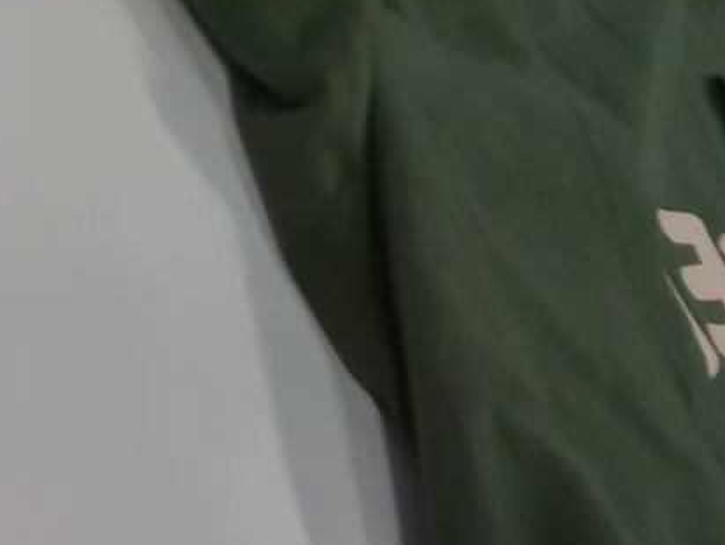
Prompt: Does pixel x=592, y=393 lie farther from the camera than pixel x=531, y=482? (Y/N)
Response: Y

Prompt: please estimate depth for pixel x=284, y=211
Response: 21.9 cm

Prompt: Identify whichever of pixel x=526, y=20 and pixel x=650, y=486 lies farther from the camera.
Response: pixel x=526, y=20

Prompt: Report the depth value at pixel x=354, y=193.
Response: 22.2 cm

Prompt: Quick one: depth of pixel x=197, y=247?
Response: 20.5 cm

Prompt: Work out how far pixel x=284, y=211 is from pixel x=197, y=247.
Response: 2.3 cm

